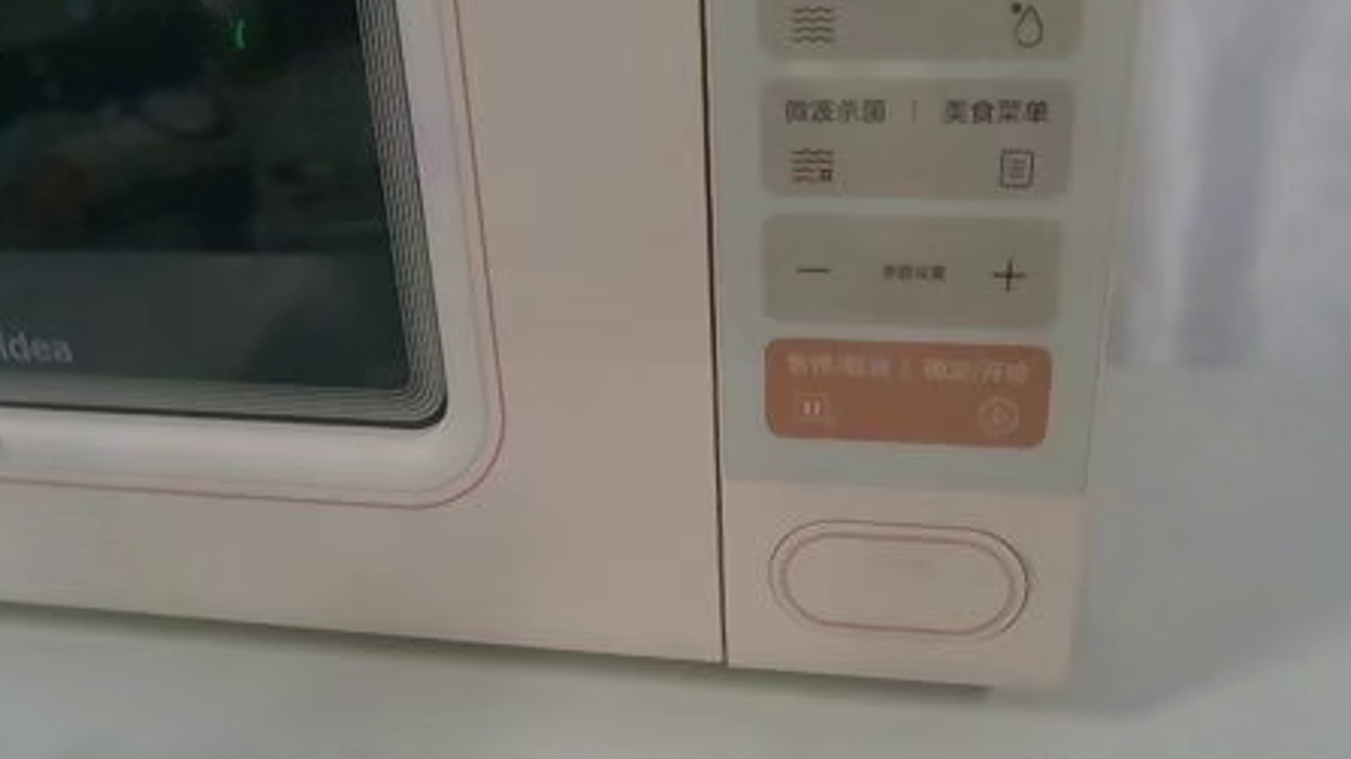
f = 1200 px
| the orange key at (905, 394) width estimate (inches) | 0.9 |
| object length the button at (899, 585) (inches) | 2.2 |
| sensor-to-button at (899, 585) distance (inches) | 10.6 |
